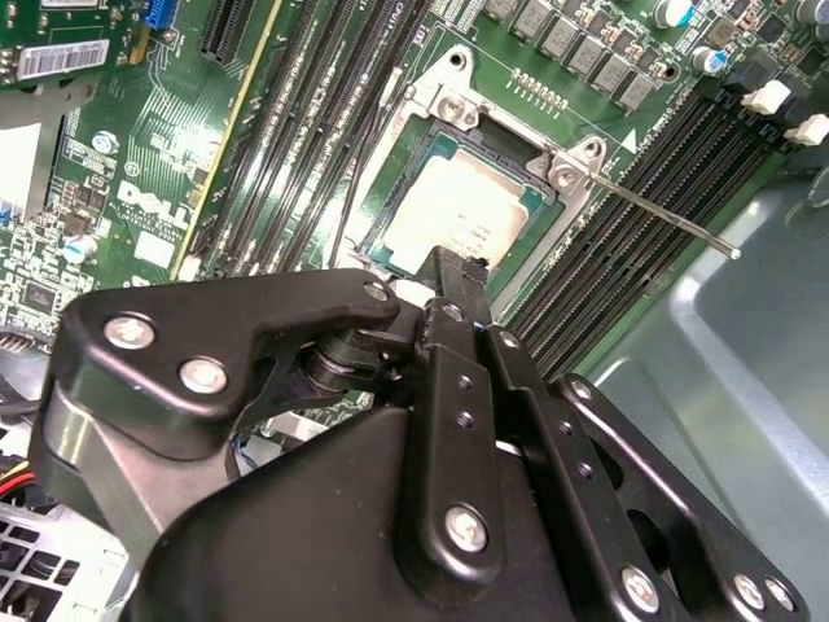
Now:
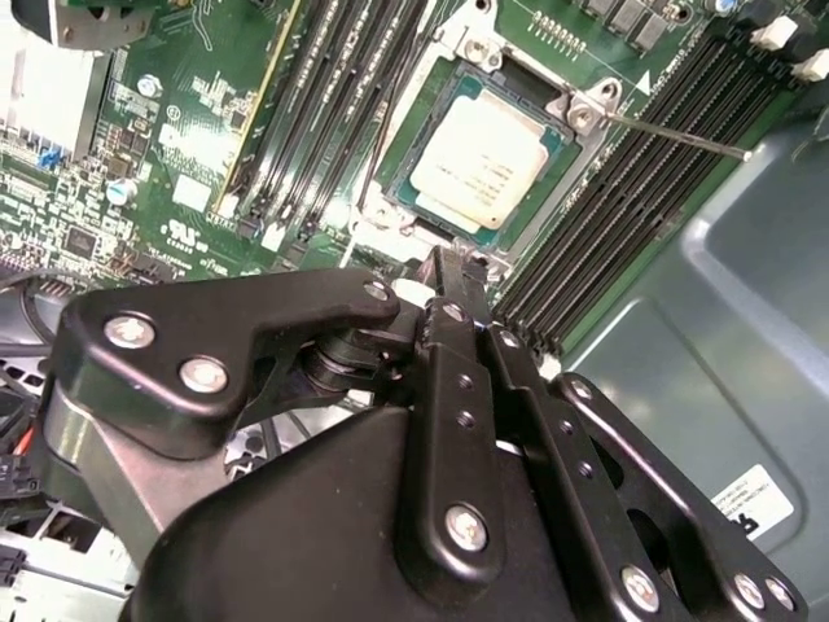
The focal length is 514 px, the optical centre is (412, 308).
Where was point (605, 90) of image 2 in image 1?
[589, 148]
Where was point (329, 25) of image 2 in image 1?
[294, 81]
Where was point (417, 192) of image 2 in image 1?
[391, 251]
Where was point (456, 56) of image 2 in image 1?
[430, 114]
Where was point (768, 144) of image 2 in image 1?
[762, 202]
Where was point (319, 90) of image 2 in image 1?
[284, 148]
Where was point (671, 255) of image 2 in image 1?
[659, 314]
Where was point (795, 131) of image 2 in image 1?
[790, 191]
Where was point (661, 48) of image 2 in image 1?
[647, 107]
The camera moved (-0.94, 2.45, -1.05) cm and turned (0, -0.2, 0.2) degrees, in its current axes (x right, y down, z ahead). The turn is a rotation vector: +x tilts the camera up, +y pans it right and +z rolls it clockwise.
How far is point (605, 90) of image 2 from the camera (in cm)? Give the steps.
Same point in image 1: (589, 148)
Lens distortion: small
Corrected for the turn = (589, 148) rotated by (0, 0.2, -0.2) degrees = (590, 147)
Shift in y = 147 - 90 = 57 px
Pixels from centre = 147 - 308 = -161 px
Depth = (focal length * move down - pixels from centre * move ahead) / shift = (514 * 2.45 - (-161) * (-1.05)) / 57 = (1259.3 - 169.05) / 57 = 1090.25 / 57 = 19.1 cm
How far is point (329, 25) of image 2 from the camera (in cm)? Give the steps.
Same point in image 1: (294, 81)
Lens distortion: small
Corrected for the turn = (294, 81) rotated by (0, 0.2, -0.2) degrees = (295, 82)
Shift in y = 82 - 25 = 57 px
Pixels from centre = 82 - 308 = -226 px
Depth = (focal length * move down - pixels from centre * move ahead) / shift = (514 * 2.45 - (-226) * (-1.05)) / 57 = (1259.3 - 237.3) / 57 = 1022 / 57 = 17.9 cm
